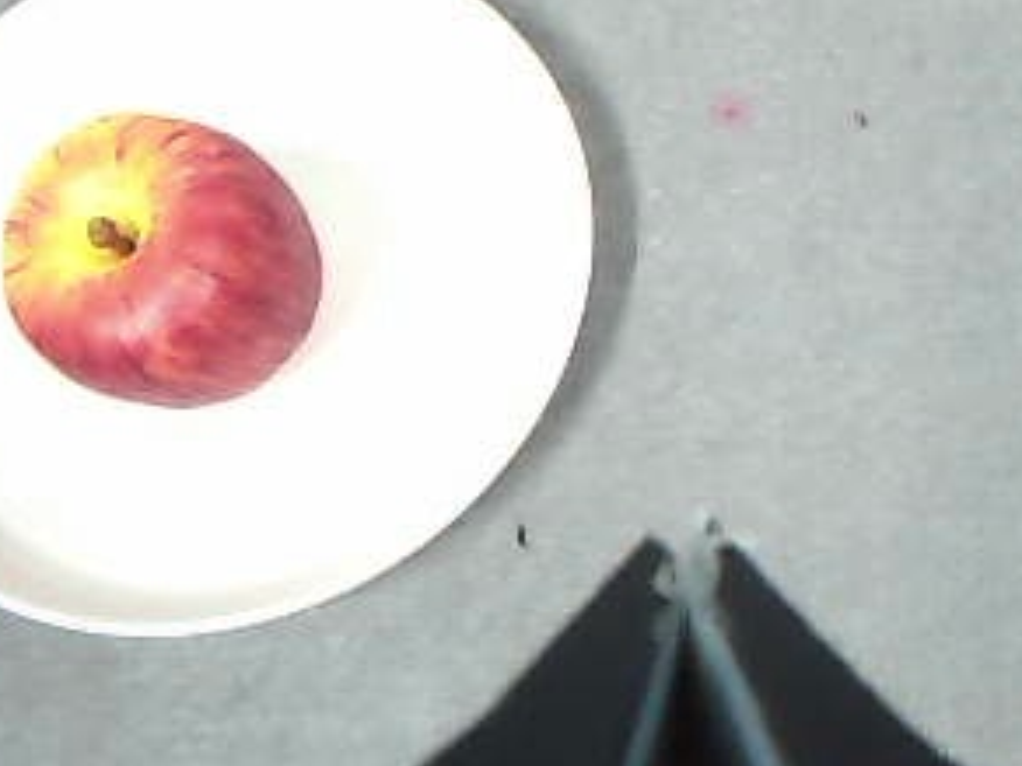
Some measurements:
est. distance the apple at (166, 274) to the plate at (103, 515): 8 cm.
true width of the apple at (166, 274): 7 cm.
